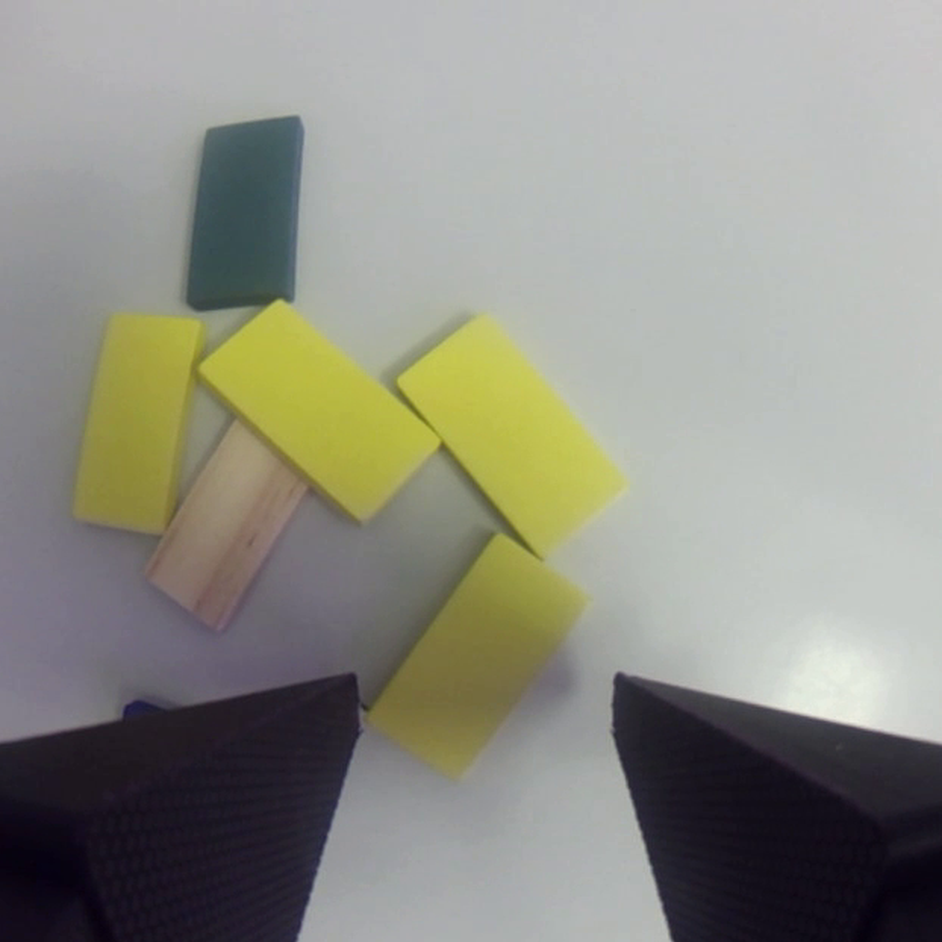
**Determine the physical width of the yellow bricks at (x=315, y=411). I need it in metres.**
0.021 metres

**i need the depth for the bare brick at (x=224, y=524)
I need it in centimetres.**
12.0 centimetres

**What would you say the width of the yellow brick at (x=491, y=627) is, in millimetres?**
21 millimetres

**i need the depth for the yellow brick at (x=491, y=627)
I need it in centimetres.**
12.1 centimetres

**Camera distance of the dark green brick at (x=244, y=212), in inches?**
4.8 inches

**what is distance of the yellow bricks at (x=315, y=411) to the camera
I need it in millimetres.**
118 millimetres

